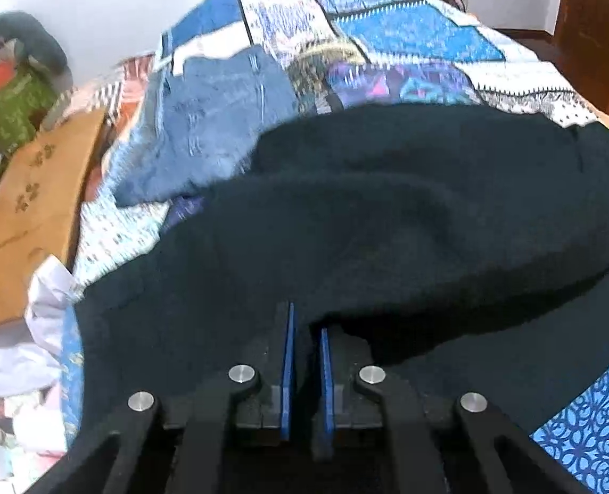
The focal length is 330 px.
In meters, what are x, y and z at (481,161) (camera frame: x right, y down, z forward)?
(0.114, -0.054, 0.184)

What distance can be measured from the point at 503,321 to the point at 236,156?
316 mm

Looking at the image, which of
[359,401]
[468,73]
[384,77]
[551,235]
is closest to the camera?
[359,401]

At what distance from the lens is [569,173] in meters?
0.175

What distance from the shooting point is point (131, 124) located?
0.540 metres

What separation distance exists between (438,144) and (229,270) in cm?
15.7

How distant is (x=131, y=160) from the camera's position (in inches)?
15.78

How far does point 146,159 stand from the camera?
391 millimetres

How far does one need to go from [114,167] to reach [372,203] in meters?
0.377

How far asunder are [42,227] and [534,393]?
63.5 cm

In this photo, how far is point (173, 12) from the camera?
110.2cm

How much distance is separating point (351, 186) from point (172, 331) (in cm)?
14.1

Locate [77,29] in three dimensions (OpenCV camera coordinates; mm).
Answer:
(-1057, -979, 976)

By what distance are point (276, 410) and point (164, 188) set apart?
13.02 inches

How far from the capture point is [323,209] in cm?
18.9

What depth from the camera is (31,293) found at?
0.307 metres

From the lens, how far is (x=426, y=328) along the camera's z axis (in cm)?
13.9

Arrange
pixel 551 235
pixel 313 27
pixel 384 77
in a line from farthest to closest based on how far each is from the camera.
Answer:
pixel 313 27, pixel 384 77, pixel 551 235

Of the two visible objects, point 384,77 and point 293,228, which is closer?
point 293,228

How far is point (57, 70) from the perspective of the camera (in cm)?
105.7

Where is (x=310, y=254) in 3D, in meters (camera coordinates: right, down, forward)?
(0.003, 0.004, 0.179)

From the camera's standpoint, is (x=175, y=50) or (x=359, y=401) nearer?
(x=359, y=401)

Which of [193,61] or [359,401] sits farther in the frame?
[193,61]
